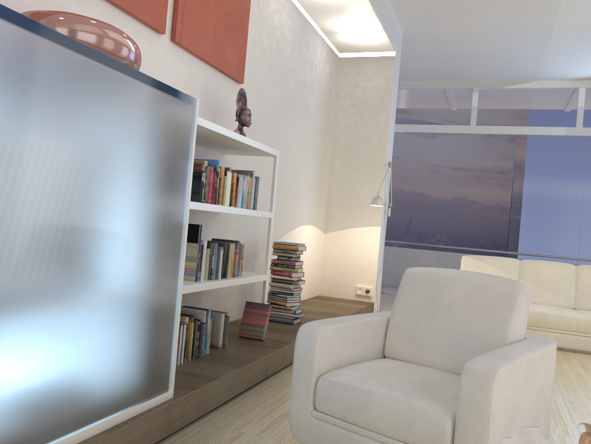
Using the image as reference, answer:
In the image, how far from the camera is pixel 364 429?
2.23 m

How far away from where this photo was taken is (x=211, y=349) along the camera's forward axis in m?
3.56

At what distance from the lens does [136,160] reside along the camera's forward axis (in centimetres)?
216

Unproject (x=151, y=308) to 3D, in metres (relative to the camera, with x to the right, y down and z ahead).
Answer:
(-0.61, 0.37, 2.34)

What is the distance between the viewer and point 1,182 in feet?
5.20

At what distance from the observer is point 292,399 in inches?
97.6

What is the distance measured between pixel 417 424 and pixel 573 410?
195 centimetres

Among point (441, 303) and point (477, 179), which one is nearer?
point (441, 303)

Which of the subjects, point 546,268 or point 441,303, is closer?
point 441,303

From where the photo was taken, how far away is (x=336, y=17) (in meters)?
5.76

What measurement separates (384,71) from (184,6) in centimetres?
370

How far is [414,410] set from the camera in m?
2.09

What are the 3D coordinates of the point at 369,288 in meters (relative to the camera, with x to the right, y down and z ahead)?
(0.90, 0.81, 6.66)

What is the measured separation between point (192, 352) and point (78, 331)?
56.2 inches

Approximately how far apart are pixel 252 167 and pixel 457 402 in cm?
316

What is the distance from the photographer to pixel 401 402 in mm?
2133

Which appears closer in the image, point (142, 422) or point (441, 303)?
point (142, 422)

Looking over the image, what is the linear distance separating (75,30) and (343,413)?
1832mm

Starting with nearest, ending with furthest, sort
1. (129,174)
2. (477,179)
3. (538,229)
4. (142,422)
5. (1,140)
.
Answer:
1. (1,140)
2. (129,174)
3. (142,422)
4. (538,229)
5. (477,179)

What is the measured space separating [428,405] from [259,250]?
310 cm

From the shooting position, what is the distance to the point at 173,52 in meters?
3.51

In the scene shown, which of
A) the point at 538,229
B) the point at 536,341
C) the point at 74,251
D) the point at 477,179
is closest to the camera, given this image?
the point at 74,251

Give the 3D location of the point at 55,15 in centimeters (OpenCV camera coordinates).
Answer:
(-88, -76, 201)
